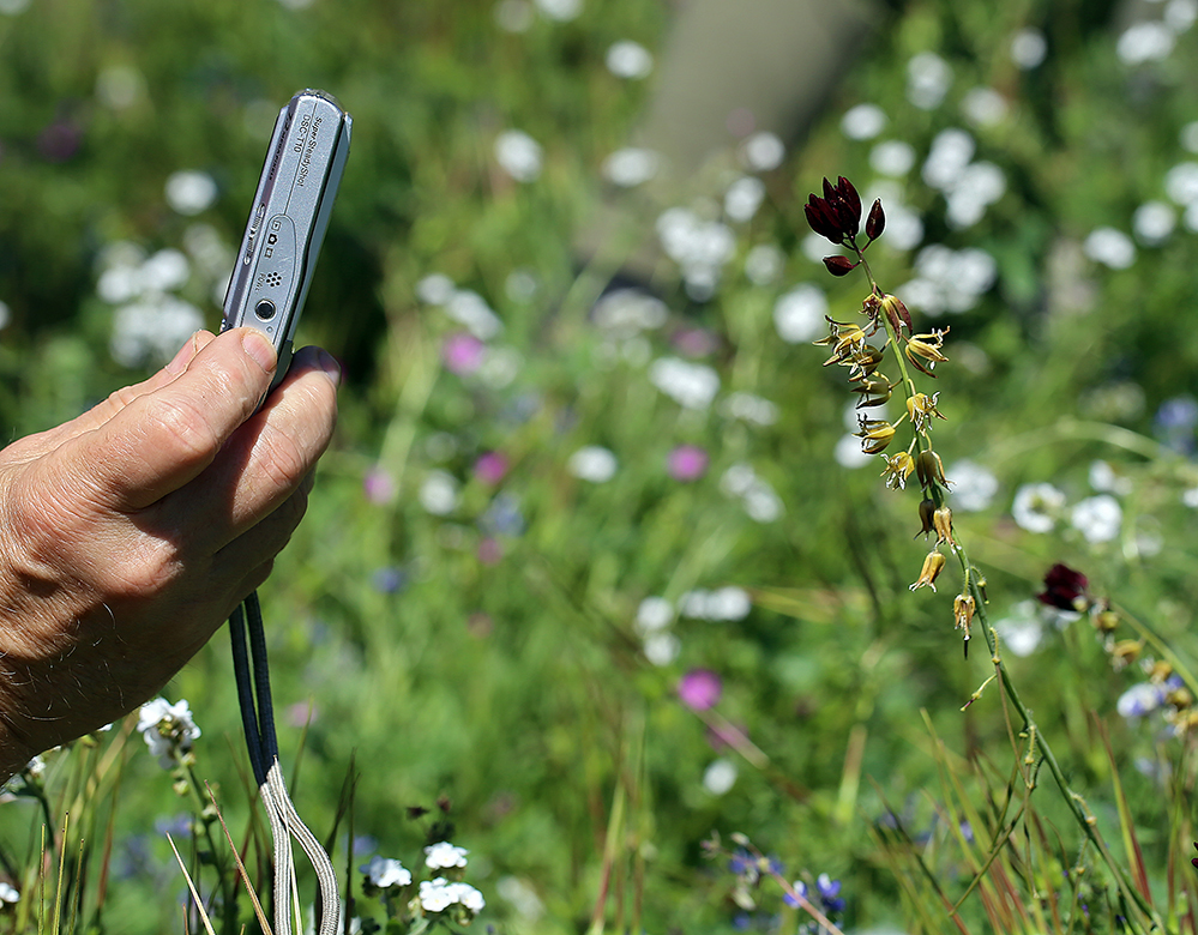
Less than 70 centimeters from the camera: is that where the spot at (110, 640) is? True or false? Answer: true
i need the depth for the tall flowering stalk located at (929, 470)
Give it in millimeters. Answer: 351 millimeters.
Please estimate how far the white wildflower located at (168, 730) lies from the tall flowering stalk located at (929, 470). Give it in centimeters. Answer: My estimate is 24.5 centimeters.
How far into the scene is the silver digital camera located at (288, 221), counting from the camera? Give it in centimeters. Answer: Somewhere near 38.6 centimeters.
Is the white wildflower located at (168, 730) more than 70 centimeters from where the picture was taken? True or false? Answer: false
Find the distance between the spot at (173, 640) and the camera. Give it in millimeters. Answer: Estimated at 379 millimeters.
